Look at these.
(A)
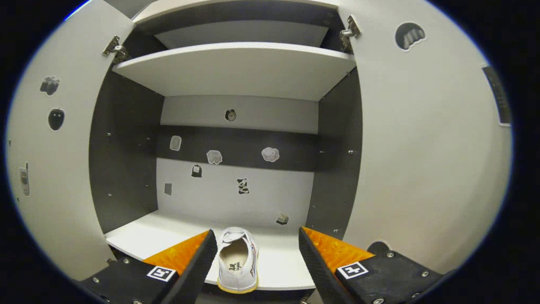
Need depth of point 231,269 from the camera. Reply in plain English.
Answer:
Looks like 7.6 inches.
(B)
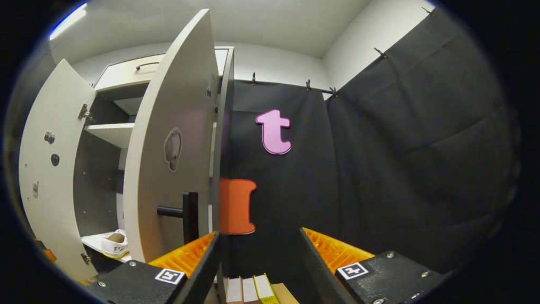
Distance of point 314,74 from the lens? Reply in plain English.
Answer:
About 70.9 inches.
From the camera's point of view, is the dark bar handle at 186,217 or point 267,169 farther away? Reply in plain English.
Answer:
Point 267,169 is the farther one.
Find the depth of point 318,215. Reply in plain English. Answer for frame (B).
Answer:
Around 29.9 inches.
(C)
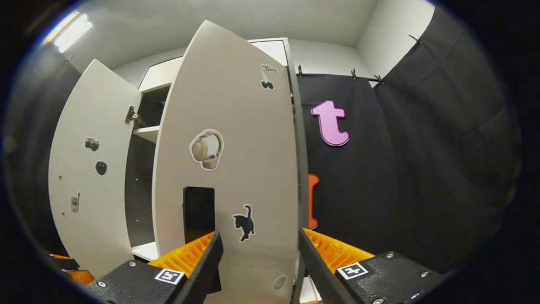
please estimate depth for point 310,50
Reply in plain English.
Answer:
Depth: 64.4 inches.
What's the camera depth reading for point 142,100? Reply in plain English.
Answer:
Somewhere near 17.0 inches.
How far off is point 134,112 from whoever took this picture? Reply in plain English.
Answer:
It's about 15.6 inches away.
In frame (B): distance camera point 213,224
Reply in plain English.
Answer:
11.3 inches or so.
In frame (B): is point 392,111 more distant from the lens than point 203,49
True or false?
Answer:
True
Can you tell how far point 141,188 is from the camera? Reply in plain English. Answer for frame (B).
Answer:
About 3.6 inches.
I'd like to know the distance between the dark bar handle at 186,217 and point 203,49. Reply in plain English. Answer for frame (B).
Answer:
Best guess: 10.6 inches.
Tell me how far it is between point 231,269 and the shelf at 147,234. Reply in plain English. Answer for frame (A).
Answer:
approx 11.2 inches
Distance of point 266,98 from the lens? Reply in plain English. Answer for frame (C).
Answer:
It's about 11.8 inches away.
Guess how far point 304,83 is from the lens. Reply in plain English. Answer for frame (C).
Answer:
About 36.9 inches.
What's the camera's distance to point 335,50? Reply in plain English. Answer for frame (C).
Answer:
Approximately 64.3 inches.
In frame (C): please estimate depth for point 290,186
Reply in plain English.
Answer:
Point 290,186 sits about 11.8 inches away.
